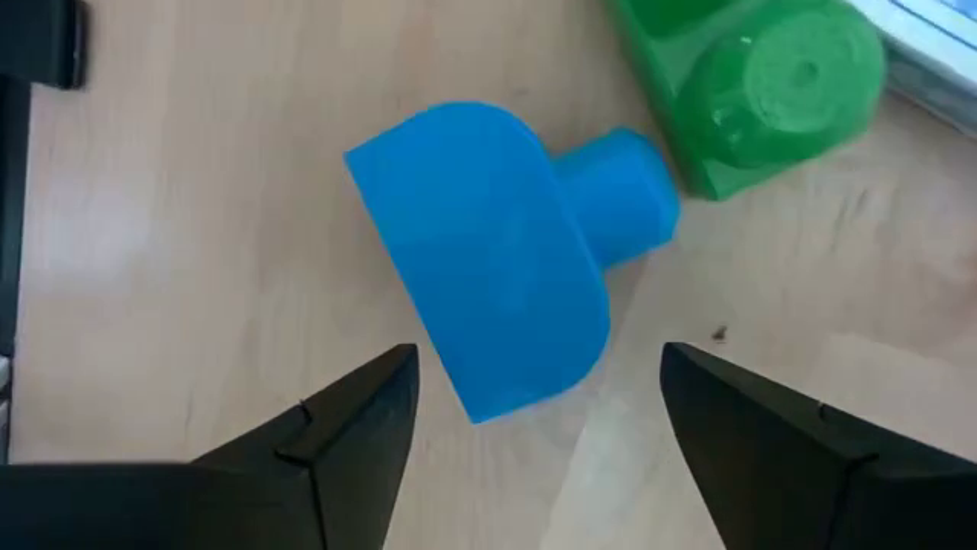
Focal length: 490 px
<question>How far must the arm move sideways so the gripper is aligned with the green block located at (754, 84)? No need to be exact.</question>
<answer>3 cm right or so.</answer>
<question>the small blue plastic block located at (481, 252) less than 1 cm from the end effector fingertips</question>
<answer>no</answer>
